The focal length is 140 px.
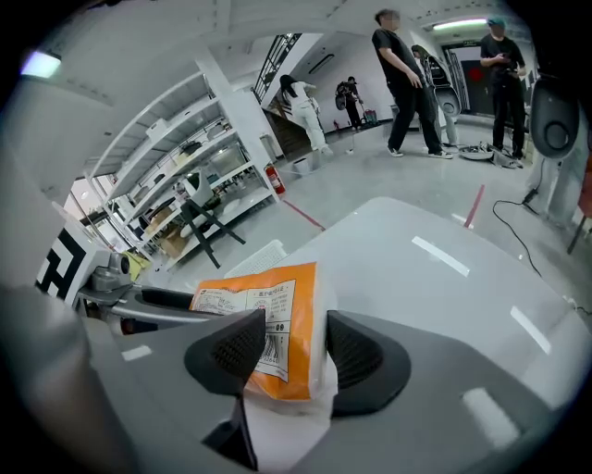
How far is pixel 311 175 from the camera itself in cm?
208.4

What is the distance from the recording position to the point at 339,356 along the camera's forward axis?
7.8cm

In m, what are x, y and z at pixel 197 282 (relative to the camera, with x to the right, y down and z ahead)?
(-0.980, 0.426, 1.202)

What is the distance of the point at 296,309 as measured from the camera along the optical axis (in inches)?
3.57

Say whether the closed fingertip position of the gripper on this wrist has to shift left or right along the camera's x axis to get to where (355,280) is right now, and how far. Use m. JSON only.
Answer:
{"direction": "right", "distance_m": 0.079}

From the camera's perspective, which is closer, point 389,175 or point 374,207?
point 374,207

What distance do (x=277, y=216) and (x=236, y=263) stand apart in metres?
0.638

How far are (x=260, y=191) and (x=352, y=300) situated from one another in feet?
6.587

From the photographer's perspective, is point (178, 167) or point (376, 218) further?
point (178, 167)

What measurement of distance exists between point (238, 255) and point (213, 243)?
0.824 meters

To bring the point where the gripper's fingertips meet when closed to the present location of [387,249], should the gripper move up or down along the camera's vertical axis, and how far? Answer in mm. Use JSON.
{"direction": "up", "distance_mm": 40}

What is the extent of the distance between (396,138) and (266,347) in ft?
7.126

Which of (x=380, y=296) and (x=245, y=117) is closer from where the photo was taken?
(x=380, y=296)

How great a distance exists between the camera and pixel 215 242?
1.746m

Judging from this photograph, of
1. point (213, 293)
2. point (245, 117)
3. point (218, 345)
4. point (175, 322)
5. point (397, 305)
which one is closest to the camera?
point (218, 345)

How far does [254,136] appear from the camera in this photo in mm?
1628

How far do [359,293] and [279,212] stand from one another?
1.429 m

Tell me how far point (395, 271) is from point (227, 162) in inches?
70.00

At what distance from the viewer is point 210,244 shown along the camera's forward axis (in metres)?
1.775

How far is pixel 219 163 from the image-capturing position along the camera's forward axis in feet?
4.448

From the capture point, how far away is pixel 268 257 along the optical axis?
74.9 centimetres

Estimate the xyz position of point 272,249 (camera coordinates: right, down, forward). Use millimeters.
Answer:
(-124, 50, 736)

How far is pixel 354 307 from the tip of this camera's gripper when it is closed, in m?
0.078

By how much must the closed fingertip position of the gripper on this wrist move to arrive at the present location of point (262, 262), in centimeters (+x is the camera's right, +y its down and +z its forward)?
(-17.5, 6.8, 63.7)

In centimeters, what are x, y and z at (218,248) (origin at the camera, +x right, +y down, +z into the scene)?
(-91.4, 10.1, 154.4)

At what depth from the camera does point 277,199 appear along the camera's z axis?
1.770m

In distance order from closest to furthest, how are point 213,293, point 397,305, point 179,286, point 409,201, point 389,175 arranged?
point 397,305, point 213,293, point 409,201, point 389,175, point 179,286
